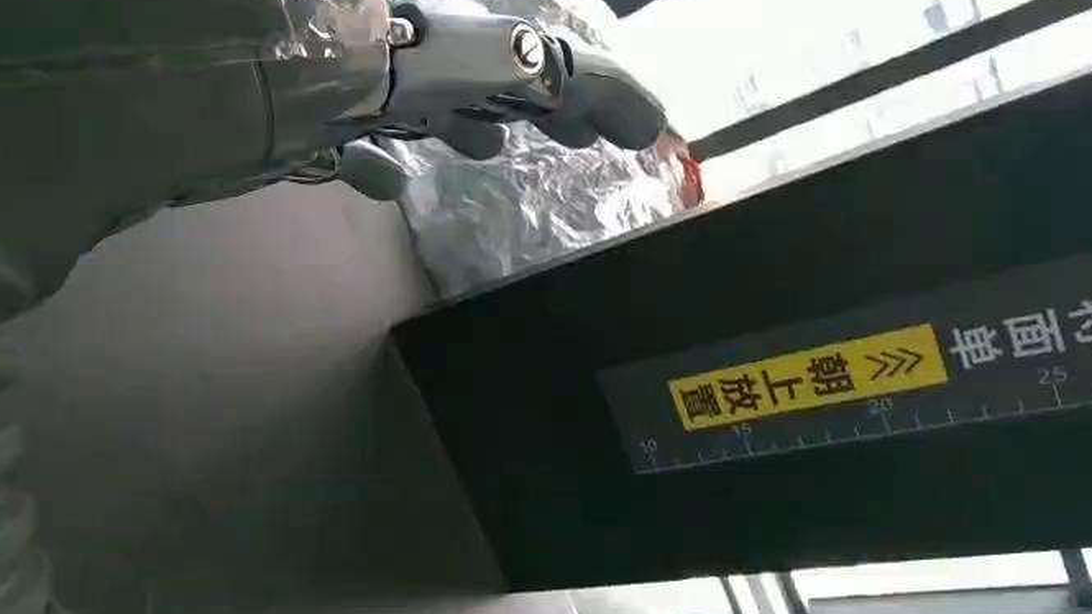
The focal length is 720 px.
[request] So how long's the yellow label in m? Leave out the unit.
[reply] 0.085
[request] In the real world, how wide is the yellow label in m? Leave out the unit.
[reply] 0.020
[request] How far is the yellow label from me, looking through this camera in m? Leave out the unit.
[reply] 0.225
